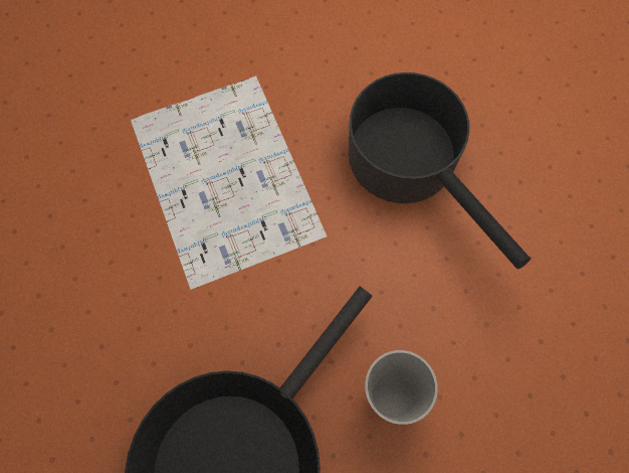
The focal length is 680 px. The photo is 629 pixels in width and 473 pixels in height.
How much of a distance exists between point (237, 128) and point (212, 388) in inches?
15.74

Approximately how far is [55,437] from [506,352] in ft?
2.012

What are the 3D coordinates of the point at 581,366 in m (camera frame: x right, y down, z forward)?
(0.365, 0.178, 0.934)

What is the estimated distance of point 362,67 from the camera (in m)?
1.098

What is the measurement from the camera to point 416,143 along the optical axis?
1.046m

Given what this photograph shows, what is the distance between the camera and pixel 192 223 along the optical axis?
1.007 m

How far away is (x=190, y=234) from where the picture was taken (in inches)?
39.42

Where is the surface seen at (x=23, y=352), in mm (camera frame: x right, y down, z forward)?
(-398, 159, 945)

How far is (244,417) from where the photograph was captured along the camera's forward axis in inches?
35.84

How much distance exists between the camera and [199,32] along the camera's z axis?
1122 millimetres

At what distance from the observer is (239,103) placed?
1076mm

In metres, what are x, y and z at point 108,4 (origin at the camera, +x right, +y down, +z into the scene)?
(-0.348, -0.390, 1.142)

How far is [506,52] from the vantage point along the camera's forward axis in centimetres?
110.7

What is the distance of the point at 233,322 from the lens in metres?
0.957

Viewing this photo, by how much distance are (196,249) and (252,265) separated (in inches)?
3.39

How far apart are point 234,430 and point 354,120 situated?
18.35 inches
